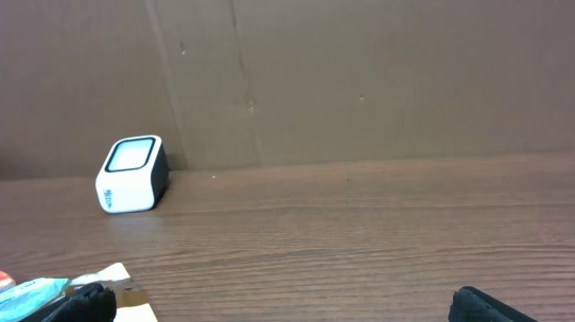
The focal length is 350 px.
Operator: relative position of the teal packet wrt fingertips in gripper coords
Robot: 254 millimeters to the left / 163 millimeters down / 157 millimeters forward
